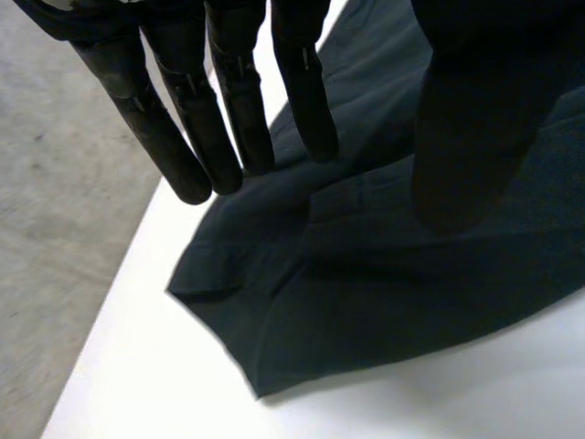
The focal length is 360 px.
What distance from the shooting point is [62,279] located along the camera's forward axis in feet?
1.535

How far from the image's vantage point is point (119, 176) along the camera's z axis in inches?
21.55

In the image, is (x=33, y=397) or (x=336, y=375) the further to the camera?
(x=33, y=397)

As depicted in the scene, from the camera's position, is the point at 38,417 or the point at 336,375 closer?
the point at 336,375

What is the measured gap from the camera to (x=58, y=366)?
44.5 centimetres

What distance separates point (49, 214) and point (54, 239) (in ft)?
0.110

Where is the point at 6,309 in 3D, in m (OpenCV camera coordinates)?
(-0.340, 0.103, 0.422)

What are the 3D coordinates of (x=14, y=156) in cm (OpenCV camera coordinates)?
(-35.7, -8.4, 45.5)

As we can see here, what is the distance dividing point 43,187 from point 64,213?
42 millimetres

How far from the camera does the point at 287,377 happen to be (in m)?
0.236

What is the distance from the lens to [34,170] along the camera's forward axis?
0.468 metres

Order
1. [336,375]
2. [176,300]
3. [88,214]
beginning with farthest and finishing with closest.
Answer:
[88,214] > [176,300] > [336,375]

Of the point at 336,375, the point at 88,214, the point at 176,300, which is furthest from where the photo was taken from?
the point at 88,214

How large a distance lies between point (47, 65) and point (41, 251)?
0.264 metres

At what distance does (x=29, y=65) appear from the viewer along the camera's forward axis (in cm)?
48.6

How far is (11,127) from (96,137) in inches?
4.01

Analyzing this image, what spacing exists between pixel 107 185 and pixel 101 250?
9.8 cm

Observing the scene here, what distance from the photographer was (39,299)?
1.463 ft

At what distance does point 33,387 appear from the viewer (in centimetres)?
42.4

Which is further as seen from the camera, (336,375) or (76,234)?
(76,234)

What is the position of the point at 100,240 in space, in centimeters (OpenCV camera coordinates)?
(-27.6, 2.6, 51.0)

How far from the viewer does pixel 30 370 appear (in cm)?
42.5

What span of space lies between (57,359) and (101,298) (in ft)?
0.288
